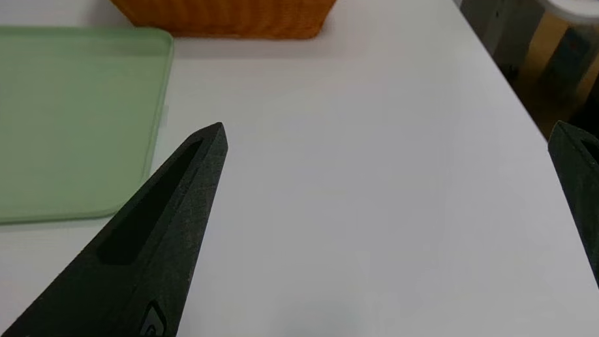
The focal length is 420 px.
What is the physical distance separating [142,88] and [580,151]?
43.4 centimetres

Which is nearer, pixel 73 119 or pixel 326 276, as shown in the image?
pixel 326 276

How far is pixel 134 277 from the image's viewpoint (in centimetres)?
7.4

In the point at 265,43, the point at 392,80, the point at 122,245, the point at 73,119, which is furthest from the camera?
the point at 265,43

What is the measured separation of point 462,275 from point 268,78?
0.293 meters

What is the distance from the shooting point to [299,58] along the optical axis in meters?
0.509

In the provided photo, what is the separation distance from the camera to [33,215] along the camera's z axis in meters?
0.345

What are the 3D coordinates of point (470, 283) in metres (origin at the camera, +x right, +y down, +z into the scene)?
(0.131, 0.088, 0.315)

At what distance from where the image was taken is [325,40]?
53.7 centimetres

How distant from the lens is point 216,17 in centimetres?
49.6

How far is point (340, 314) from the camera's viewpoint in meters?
0.299

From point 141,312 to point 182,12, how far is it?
1.541 ft

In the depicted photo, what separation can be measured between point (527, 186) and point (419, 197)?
11.1 cm

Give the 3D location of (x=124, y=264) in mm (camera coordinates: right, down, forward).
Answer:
(-32, 18, 83)

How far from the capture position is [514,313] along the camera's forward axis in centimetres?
29.9

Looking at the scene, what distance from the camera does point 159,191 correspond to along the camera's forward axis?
9.4 centimetres

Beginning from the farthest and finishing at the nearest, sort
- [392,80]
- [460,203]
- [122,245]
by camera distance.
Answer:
[392,80] > [460,203] > [122,245]

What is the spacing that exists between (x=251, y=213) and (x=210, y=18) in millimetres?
263

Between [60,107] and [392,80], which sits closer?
[60,107]

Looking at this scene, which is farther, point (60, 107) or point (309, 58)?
point (309, 58)

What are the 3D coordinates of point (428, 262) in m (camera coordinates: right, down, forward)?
(0.102, 0.074, 0.326)

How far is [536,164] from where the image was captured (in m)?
0.401

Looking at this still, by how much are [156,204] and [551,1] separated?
0.794m
